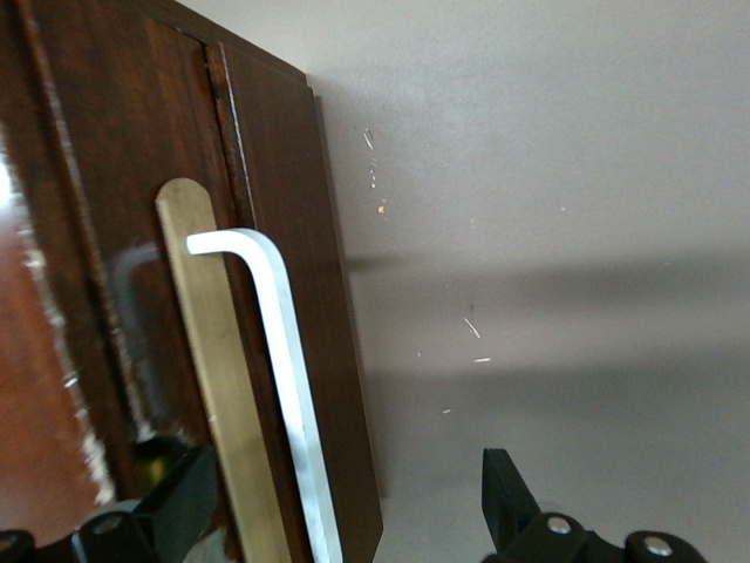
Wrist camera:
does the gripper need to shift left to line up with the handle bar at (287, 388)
Yes
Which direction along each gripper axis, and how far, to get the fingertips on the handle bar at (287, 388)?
0.9 inches to the left, 0.9 inches up and 0.3 inches forward
